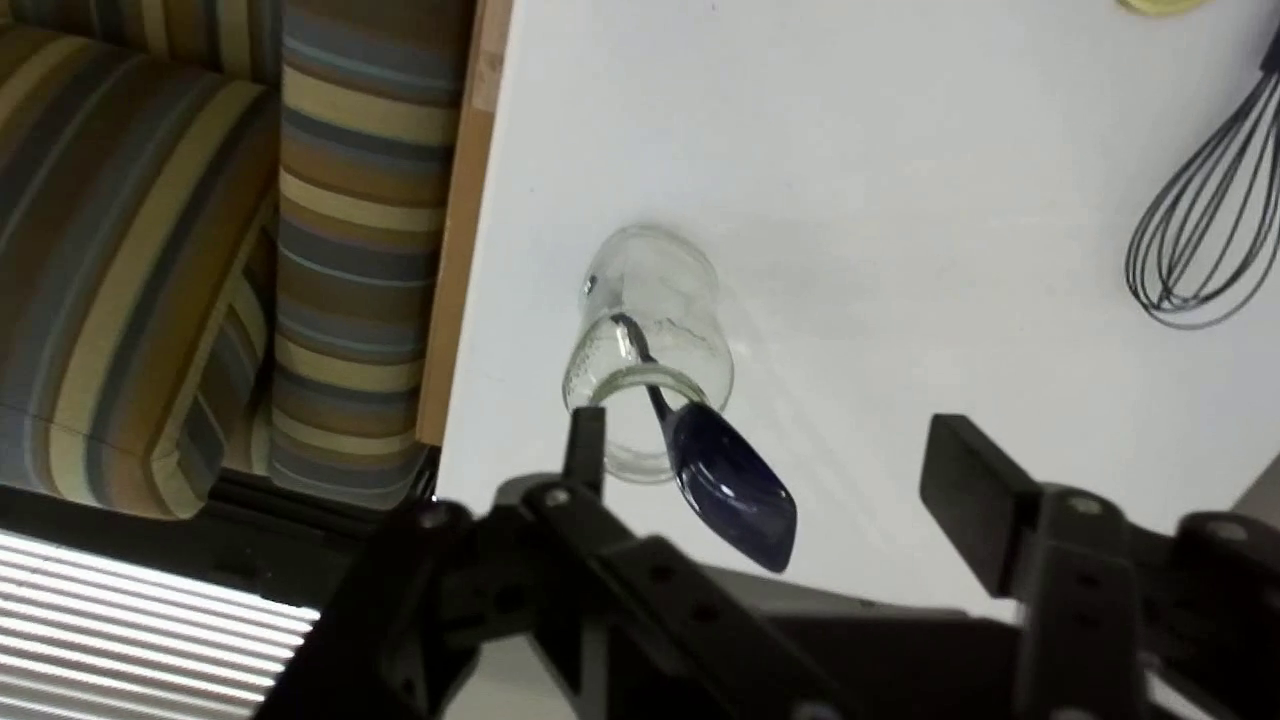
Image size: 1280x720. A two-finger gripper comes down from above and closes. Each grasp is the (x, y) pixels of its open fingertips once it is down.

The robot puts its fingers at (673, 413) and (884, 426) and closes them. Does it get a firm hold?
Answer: No

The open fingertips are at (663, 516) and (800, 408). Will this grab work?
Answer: Yes

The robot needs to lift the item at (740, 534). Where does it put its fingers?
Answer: [[631, 476], [832, 483]]

